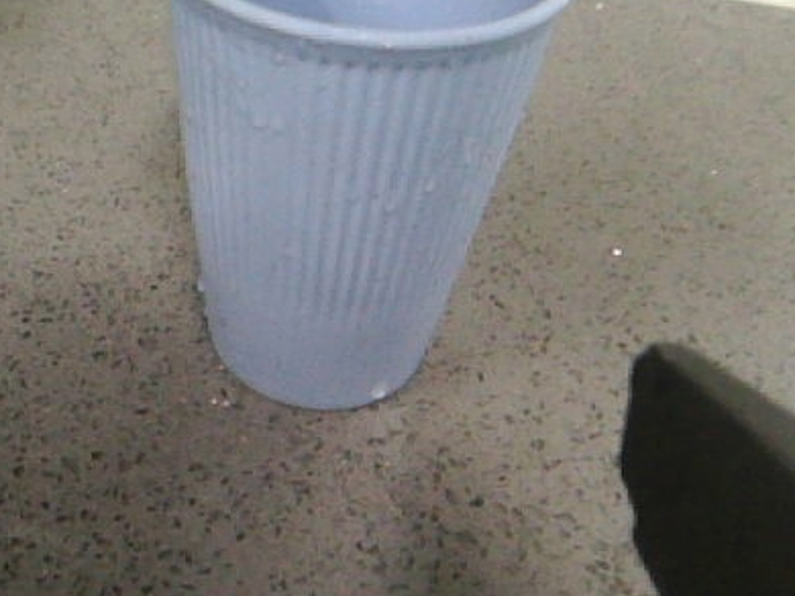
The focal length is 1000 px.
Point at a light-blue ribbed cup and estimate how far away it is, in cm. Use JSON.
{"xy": [365, 13], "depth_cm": 23.4}
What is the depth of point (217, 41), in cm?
17.6
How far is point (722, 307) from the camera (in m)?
0.276
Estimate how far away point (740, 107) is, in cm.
36.7
